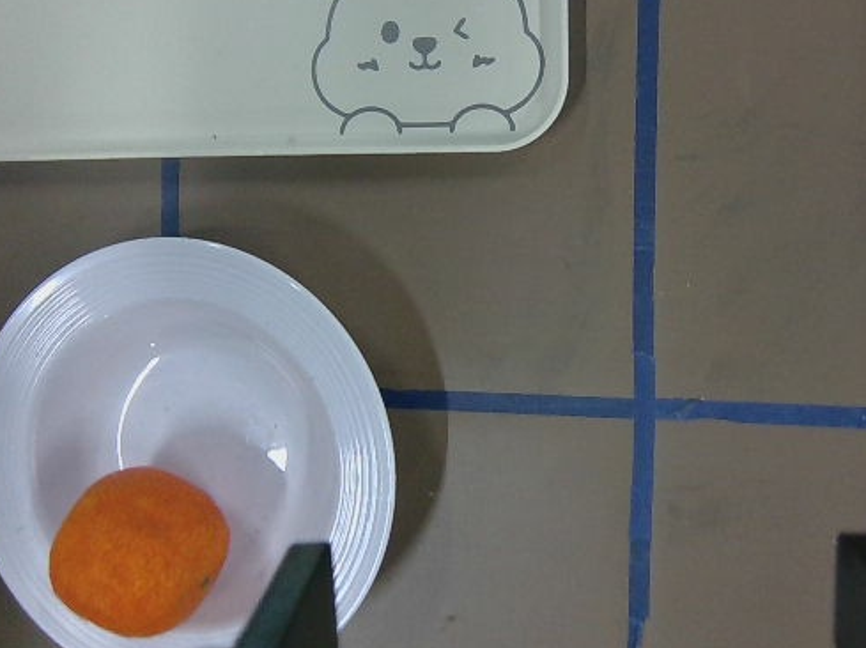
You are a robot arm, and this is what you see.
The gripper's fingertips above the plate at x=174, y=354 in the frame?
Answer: No
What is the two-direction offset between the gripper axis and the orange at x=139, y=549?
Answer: Left: 18.2 centimeters / down: 9.5 centimeters
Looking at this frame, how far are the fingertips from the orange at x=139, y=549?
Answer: About 28.5 centimeters
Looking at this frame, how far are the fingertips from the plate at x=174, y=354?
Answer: About 31.7 centimeters
